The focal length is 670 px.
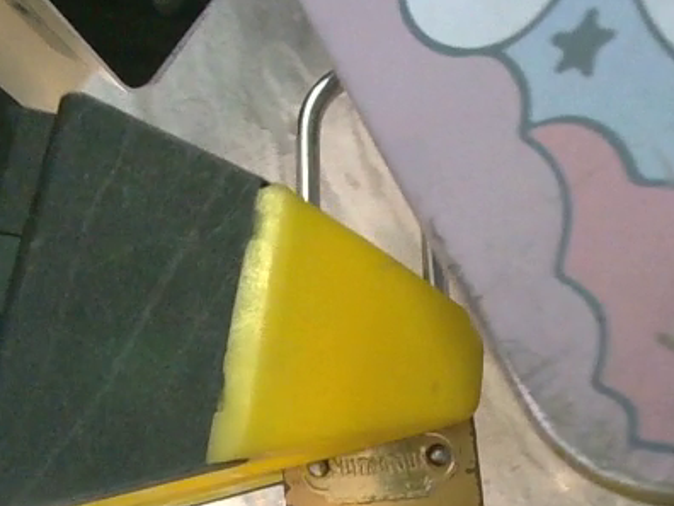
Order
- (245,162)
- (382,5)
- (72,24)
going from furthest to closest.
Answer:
(245,162)
(72,24)
(382,5)

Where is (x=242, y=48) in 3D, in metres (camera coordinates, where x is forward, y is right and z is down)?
(0.224, -0.030, -0.066)

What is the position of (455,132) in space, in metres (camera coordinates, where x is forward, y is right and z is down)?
(0.064, 0.011, -0.012)

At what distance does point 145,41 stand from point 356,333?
76 millimetres

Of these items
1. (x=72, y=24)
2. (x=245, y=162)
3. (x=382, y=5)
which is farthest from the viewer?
(x=245, y=162)

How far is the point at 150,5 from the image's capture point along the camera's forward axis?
0.417 feet

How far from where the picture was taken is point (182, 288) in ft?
0.264

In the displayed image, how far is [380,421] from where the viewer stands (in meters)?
0.084

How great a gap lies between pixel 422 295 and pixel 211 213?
0.030 metres

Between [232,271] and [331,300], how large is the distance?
1.2 centimetres

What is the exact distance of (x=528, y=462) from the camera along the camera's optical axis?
0.129 metres

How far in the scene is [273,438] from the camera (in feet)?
0.249

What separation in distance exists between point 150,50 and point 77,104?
40 millimetres

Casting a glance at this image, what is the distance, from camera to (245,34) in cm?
22.4

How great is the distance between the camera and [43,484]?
7.7 cm

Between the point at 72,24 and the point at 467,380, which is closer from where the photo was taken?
the point at 467,380

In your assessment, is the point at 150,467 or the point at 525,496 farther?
the point at 525,496

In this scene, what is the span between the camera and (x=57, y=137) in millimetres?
92

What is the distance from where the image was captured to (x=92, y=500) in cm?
7.7

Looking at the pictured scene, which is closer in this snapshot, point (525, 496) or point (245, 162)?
point (525, 496)

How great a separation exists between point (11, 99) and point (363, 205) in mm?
89

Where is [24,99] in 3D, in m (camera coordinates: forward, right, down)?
(0.120, -0.054, -0.026)
